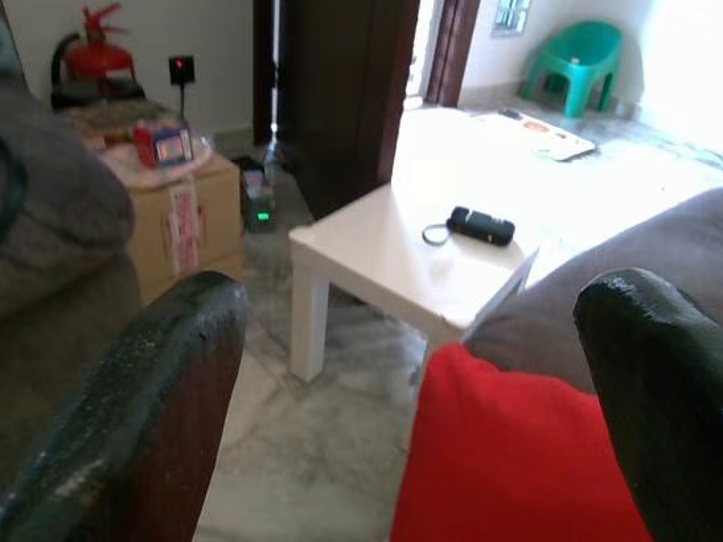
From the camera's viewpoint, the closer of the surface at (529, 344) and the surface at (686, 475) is the surface at (686, 475).
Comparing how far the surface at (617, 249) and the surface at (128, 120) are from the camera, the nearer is the surface at (617, 249).
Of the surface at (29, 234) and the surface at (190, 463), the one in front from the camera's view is the surface at (190, 463).
